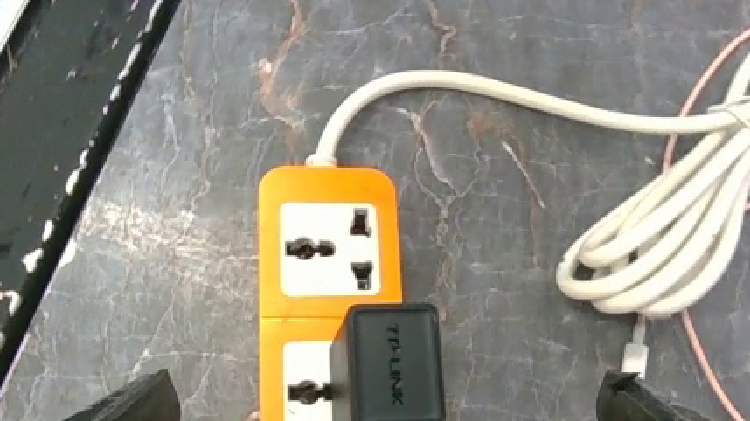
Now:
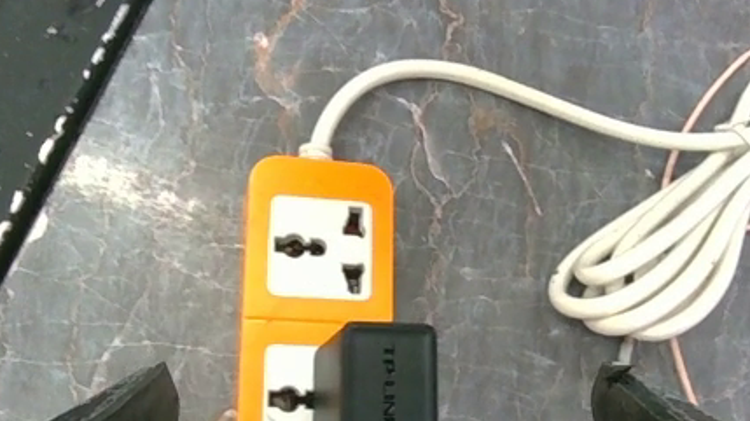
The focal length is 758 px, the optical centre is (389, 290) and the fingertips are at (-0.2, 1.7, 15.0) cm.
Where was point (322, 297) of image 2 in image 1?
[334, 295]
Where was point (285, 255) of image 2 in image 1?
[296, 258]
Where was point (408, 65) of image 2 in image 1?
[405, 76]
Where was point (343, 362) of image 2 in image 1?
[350, 345]
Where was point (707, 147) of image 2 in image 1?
[702, 128]
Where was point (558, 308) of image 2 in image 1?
[566, 292]
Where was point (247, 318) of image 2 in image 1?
[264, 319]
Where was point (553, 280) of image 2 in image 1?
[560, 267]
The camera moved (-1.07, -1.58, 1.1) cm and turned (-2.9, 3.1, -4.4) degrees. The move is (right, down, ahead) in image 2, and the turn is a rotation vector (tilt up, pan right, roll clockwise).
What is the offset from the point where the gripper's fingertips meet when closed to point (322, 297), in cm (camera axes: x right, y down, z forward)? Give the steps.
Same point in image 1: (334, 295)
Lens distortion: small
With the camera's turn undone = (334, 295) rotated by (2.9, -3.1, 4.4) degrees = (294, 251)
Shift in y = 251 − 297 = -46 px
Pixels from centre = 251 − 290 = -39 px
Depth = (focal length × move down − pixels from centre × move ahead) ÷ shift = (758 × (-1.58) − (-39) × 1.1) ÷ (-46) = (-1197.64 − (-42.9)) ÷ (-46) = -1154.74 ÷ (-46) = 25.1 cm
Right of the camera = (x − centre x) × depth ÷ focal length = (322 − 389) × 25.1 ÷ 758 = -2.2 cm
Down from the camera = (y − centre y) × depth ÷ focal length = (297 − 290) × 25.1 ÷ 758 = 0.2 cm
Offset = (right, down, depth) − fingertips = (-2.2, 0.2, 25.1) − (-0.2, 1.7, 15.0) = (-2.0, -1.5, 10.1) cm
Between the fingers? no
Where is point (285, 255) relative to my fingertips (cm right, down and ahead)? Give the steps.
Same point in image 1: (296, 258)
Lens distortion: small
With the camera's turn undone = (296, 258) rotated by (2.9, -3.1, 4.4) degrees = (258, 210)
Shift in y = 210 − 255 = -45 px
Pixels from centre = 210 − 290 = -80 px
Depth = (focal length × move down − pixels from centre × move ahead) ÷ shift = (758 × (-1.58) − (-80) × 1.1) ÷ (-45) = (-1197.64 − (-88)) ÷ (-45) = -1109.64 ÷ (-45) = 24.7 cm
Right of the camera = (x − centre x) × depth ÷ focal length = (285 − 389) × 24.7 ÷ 758 = -3.4 cm
Down from the camera = (y − centre y) × depth ÷ focal length = (255 − 290) × 24.7 ÷ 758 = -1.1 cm
Offset = (right, down, depth) − fingertips = (-3.4, -1.1, 24.7) − (-0.2, 1.7, 15.0) = (-3.2, -2.8, 9.7) cm
Between the fingers? no
